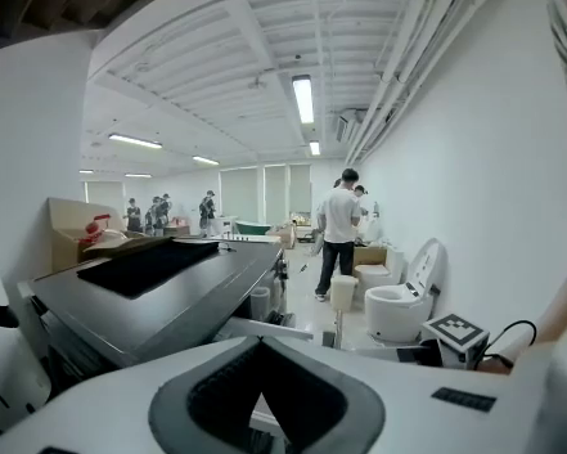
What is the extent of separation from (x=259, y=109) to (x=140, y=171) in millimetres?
3264

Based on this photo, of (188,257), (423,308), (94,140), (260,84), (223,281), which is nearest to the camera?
(223,281)

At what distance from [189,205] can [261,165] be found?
2.049m

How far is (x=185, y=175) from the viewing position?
4.427m

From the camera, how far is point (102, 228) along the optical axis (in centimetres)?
71.2

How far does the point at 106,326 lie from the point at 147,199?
5352 mm

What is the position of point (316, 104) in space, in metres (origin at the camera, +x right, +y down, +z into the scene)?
(0.552, -1.923, 2.836)

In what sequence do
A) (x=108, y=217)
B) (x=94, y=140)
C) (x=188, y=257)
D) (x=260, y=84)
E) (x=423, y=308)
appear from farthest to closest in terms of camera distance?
(x=94, y=140) > (x=260, y=84) > (x=423, y=308) > (x=108, y=217) > (x=188, y=257)

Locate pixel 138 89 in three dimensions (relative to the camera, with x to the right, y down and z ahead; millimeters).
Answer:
(-1764, -1808, 1808)

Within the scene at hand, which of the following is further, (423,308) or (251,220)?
(251,220)

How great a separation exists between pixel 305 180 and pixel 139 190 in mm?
4295

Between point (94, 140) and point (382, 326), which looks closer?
point (382, 326)

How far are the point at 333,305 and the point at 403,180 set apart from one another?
2039mm

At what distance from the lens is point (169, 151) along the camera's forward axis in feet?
13.536

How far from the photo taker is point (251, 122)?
3561 mm

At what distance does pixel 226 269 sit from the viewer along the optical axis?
43.1 cm

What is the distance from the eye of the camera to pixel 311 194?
4859 millimetres

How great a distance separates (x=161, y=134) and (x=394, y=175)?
14.510 ft

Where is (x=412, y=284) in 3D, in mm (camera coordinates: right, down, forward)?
(1372, 582, 1834)

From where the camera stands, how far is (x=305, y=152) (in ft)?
15.401

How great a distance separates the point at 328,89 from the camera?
248.3cm

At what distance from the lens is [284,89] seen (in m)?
2.154

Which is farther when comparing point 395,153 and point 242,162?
point 242,162
